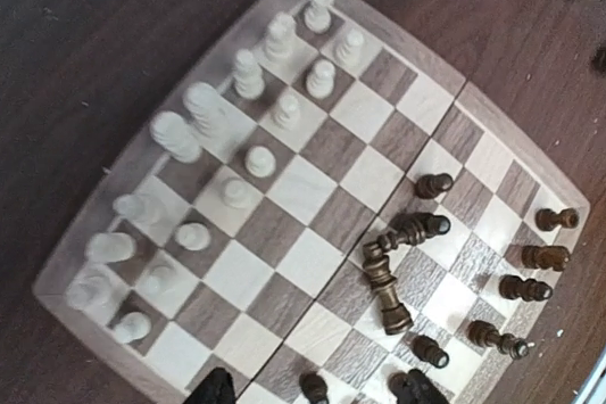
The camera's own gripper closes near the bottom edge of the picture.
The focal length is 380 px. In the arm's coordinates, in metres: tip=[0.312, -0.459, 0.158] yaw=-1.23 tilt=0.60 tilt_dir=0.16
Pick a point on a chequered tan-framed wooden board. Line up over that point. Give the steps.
Chequered tan-framed wooden board: at (271, 304)
Spot straight below the gripper: (290, 316)
Error right in the picture ≈ -0.011 m
Error up in the picture ≈ 0.007 m
Picture right, in the arm's axes = (cos(yaw), sin(yaw)) = (cos(-1.23), sin(-1.23)) = (0.334, -0.942)
Picture up, in the arm's axes = (-sin(yaw), cos(yaw)) = (0.942, 0.334)
Move = error right × picture right + error up × picture up = -0.011 × (0.334, -0.942) + 0.007 × (0.942, 0.334) = (0.003, 0.013) m
Target = tip + move = (0.312, -0.459) + (0.003, 0.013) = (0.315, -0.446) m
Distance to move = √(0.003² + 0.013²) = 0.013 m
Lined up to begin with (within 0.02 m)? 0.013 < 0.02, so yes
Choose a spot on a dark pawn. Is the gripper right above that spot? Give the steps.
Dark pawn: at (314, 386)
Spot straight below the gripper: (290, 316)
Error right in the picture ≈ 0.013 m
Error up in the picture ≈ -0.041 m
Picture right, in the arm's axes = (cos(yaw), sin(yaw)) = (cos(-1.23), sin(-1.23)) = (0.334, -0.942)
Picture up, in the arm's axes = (-sin(yaw), cos(yaw)) = (0.942, 0.334)
Move = error right × picture right + error up × picture up = 0.013 × (0.334, -0.942) + (-0.041) × (0.942, 0.334) = (-0.034, -0.026) m
Target = tip + move = (0.312, -0.459) + (-0.034, -0.026) = (0.278, -0.485) m
Distance to move = √((-0.034)² + (-0.026)²) = 0.043 m
Lined up (within 0.02 m)? 0.043 ≥ 0.02, so no
